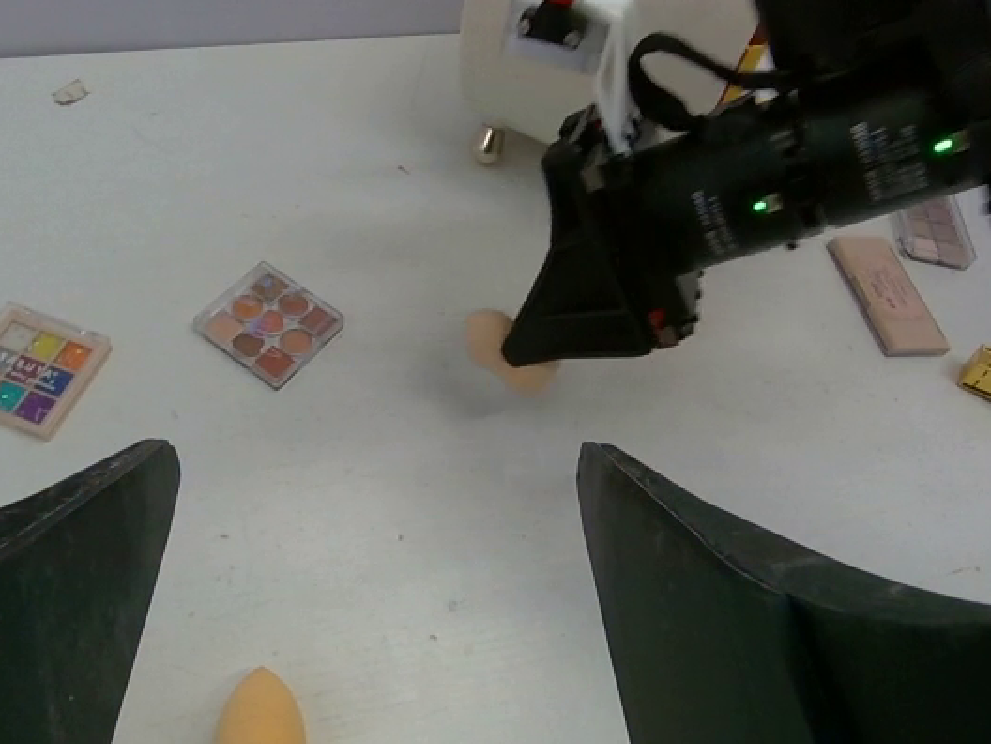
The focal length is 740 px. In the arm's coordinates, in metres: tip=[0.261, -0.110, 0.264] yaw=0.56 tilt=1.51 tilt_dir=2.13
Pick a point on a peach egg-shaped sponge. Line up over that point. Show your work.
Peach egg-shaped sponge: at (261, 733)
Where the gripper would land: (325, 712)
Error right in the picture ≈ -0.027 m
Error up in the picture ≈ -0.017 m
Picture right, in the arm's axes = (cos(yaw), sin(yaw)) = (cos(0.56), sin(0.56)) = (0.847, 0.531)
Picture up, in the arm's axes = (-sin(yaw), cos(yaw)) = (-0.531, 0.847)
Move = error right · picture right + error up · picture up = -0.027 · (0.847, 0.531) + (-0.017) · (-0.531, 0.847) = (-0.014, -0.029) m
New position = tip + move = (0.261, -0.110) + (-0.014, -0.029) = (0.247, -0.139) m
Distance to move = √((-0.014)² + (-0.029)²) = 0.032 m
Already lined up (within 0.02 m)? 0.032 ≥ 0.02, so no
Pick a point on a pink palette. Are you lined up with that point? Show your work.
Pink palette: at (267, 322)
Where the gripper would land: (325, 712)
Error right in the picture ≈ -0.053 m
Error up in the picture ≈ 0.224 m
Picture right, in the arm's axes = (cos(yaw), sin(yaw)) = (cos(0.56), sin(0.56)) = (0.847, 0.531)
Picture up, in the arm's axes = (-sin(yaw), cos(yaw)) = (-0.531, 0.847)
Move = error right · picture right + error up · picture up = -0.053 · (0.847, 0.531) + 0.224 · (-0.531, 0.847) = (-0.164, 0.162) m
New position = tip + move = (0.261, -0.110) + (-0.164, 0.162) = (0.097, 0.052) m
Distance to move = √((-0.164)² + 0.162²) = 0.231 m
Lined up (within 0.02 m)? 0.231 ≥ 0.02, so no
